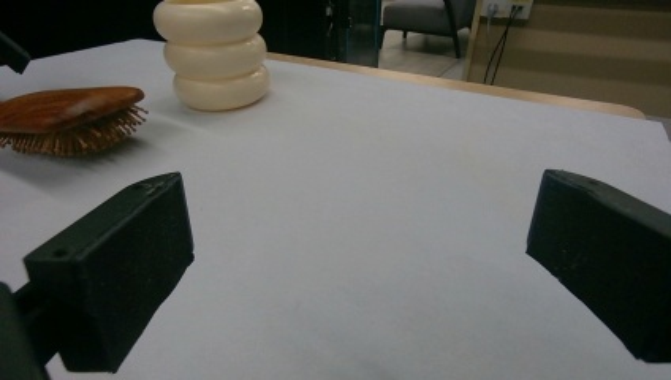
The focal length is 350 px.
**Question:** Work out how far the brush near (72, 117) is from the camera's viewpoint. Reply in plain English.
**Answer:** The brush near (72, 117) appears at a camera distance of 24.2 cm.

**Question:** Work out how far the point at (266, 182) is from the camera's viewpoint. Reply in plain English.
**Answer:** The point at (266, 182) appears at a camera distance of 24.9 cm.

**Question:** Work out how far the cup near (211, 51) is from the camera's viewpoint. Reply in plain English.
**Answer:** The cup near (211, 51) appears at a camera distance of 32.2 cm.

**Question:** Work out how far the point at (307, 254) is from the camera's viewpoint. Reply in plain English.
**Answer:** The point at (307, 254) appears at a camera distance of 19.0 cm.

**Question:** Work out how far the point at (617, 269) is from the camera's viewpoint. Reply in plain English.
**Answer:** The point at (617, 269) appears at a camera distance of 7.1 cm.

